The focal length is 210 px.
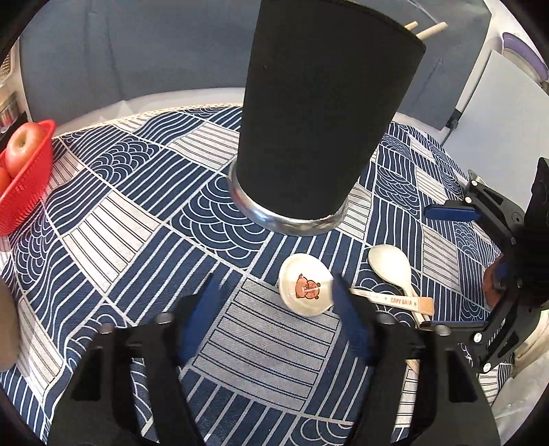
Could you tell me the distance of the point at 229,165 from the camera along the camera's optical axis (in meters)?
0.20

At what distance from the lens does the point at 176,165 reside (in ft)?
0.62

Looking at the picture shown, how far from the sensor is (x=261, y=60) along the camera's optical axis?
0.09 m

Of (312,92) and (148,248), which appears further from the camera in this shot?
(148,248)

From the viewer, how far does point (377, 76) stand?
0.07 meters

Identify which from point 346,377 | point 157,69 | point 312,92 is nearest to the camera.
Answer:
point 312,92

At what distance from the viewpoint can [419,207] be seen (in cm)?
22.8

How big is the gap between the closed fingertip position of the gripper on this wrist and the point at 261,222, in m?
0.05

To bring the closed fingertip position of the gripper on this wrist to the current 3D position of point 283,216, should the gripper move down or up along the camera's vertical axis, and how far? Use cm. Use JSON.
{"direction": "up", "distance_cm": 4.0}

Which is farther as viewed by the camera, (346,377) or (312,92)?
(346,377)

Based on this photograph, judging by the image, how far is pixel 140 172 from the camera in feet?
0.58

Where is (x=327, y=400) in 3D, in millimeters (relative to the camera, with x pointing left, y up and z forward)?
(-34, -114, 98)

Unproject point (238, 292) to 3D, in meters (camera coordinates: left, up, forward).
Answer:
(0.023, -0.046, 0.133)

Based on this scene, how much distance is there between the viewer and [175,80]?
26.8cm

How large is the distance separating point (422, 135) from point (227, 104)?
478 mm

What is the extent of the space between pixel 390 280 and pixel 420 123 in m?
0.60

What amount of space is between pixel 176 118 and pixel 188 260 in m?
0.21

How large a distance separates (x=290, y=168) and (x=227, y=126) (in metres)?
0.16

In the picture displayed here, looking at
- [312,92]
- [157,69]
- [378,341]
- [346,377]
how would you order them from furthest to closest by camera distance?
[157,69] > [346,377] > [312,92] > [378,341]

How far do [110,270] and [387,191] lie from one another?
0.29 metres

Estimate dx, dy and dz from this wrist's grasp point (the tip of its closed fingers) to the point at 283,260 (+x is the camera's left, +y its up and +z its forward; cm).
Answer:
(-0.7, 0.8, 2.3)

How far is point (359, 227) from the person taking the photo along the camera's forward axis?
186mm

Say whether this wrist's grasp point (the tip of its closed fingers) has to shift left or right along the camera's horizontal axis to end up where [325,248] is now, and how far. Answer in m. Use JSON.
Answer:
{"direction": "right", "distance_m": 0.042}

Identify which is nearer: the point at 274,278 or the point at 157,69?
the point at 274,278

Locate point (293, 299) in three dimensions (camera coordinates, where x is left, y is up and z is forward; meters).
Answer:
(-0.013, -0.049, 0.129)

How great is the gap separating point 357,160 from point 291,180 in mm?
46

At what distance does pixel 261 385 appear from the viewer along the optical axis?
0.327 feet
